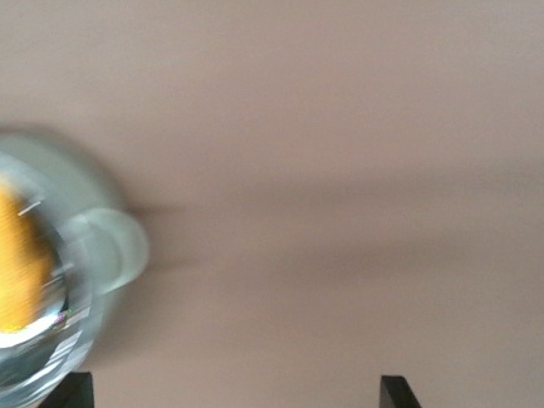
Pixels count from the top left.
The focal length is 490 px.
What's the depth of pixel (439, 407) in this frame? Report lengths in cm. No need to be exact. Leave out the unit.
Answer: 61
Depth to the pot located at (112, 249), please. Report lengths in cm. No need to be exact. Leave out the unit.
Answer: 50
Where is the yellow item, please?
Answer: Inside the pale grey-green pot
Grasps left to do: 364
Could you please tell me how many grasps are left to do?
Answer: 364 grasps
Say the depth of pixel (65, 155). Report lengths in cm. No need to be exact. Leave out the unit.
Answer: 50
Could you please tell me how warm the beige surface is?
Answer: I can't tell its temperature from a photo.
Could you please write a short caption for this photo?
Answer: A blurry view of a mostly bare beige surface, with dark gripper tips at the bottom edge.
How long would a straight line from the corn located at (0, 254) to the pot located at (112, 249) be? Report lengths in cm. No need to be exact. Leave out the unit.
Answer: 10
